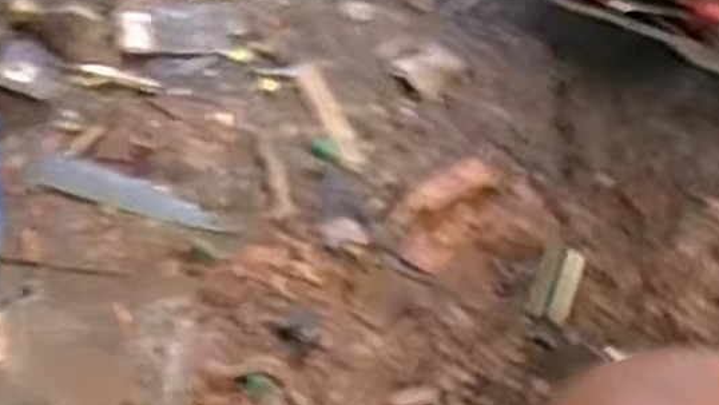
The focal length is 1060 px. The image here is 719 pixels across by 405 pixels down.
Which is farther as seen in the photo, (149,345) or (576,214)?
(576,214)

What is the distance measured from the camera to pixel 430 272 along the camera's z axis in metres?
0.88

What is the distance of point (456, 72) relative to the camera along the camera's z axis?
956 mm

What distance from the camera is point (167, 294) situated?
0.84 m

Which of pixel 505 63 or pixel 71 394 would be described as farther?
pixel 505 63

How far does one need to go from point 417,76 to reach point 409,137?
6.0 centimetres

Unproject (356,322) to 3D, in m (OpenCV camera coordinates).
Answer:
(-0.003, 0.097, 0.850)

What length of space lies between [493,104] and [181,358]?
353 millimetres

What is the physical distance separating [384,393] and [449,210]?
0.17m

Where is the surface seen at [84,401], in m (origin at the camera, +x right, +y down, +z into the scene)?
(-0.211, 0.153, 0.788)

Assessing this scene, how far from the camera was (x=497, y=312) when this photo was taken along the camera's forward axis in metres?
0.87

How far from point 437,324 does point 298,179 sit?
0.17 metres

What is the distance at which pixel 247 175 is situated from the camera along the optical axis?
2.920ft

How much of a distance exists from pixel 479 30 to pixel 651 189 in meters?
0.21

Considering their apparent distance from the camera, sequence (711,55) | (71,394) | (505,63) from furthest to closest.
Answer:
(505,63) > (711,55) > (71,394)

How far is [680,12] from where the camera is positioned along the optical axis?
953mm

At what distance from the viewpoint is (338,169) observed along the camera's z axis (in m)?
0.91

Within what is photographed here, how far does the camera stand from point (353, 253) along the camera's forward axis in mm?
876

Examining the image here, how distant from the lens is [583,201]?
3.022 feet

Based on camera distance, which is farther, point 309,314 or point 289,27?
point 289,27

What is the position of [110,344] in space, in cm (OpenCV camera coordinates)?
(-19.7, 11.2, 81.4)

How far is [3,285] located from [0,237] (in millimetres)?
43

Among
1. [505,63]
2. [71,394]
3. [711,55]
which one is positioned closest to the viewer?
[71,394]
